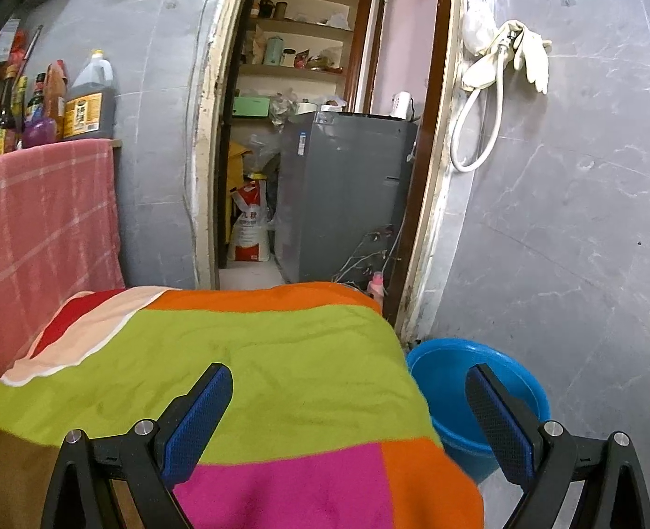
Along the camera's viewing axis, pixel 127,204 is 61.5 centimeters out.
The camera sees the cloth-covered table at 275,372 at a depth of 26.8 centimeters.
Of the two, pixel 346,181 and pixel 176,371, the farther is pixel 346,181.
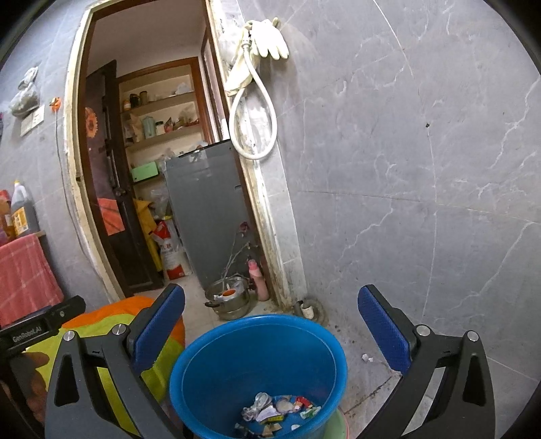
Along the camera's viewing axis, the bucket at 209,365 is 31.7 centimeters out.
The camera sees the pink bottle at 259,280 at a depth of 105.1 centimeters.
Of the two, the white hose at 274,125 and the grey marbled wall at 422,202, the farther is the white hose.
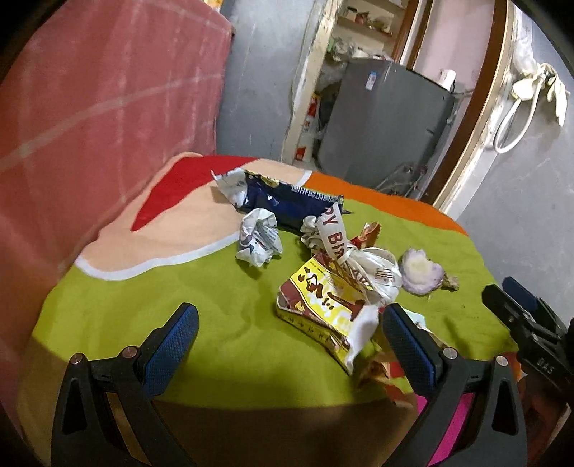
Along the camera's viewing axis, the white ribbon at 332,230 is 15.6 centimeters out.
The camera sees the crumpled white paper at 260,237 at a depth of 15.6 centimeters.
Of the two, the dark blue packet at 291,207 and the striped cloth at 144,295, the farther is the dark blue packet.
